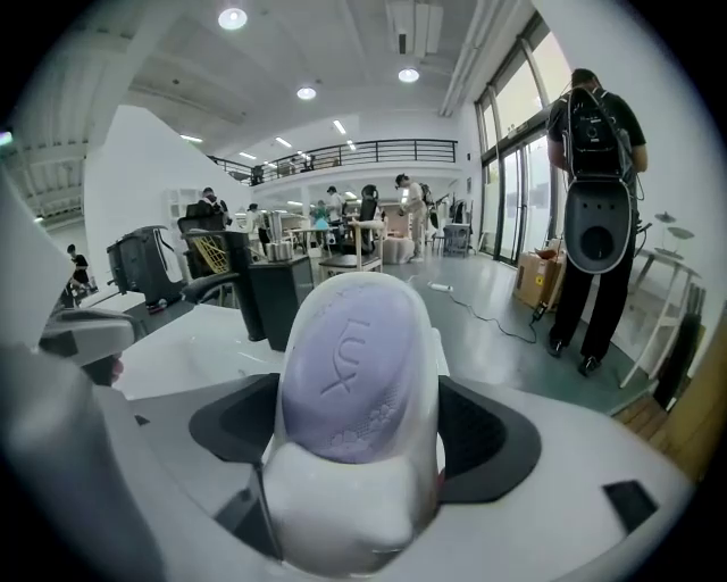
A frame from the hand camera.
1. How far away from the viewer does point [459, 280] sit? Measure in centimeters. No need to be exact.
Somewhere near 204 centimeters.
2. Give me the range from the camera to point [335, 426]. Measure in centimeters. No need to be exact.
The depth is 7 centimeters.
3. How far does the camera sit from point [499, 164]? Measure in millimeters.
Maybe 2637 millimeters.
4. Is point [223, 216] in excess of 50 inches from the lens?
Yes
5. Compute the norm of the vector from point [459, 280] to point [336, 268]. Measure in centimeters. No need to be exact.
About 169 centimeters.
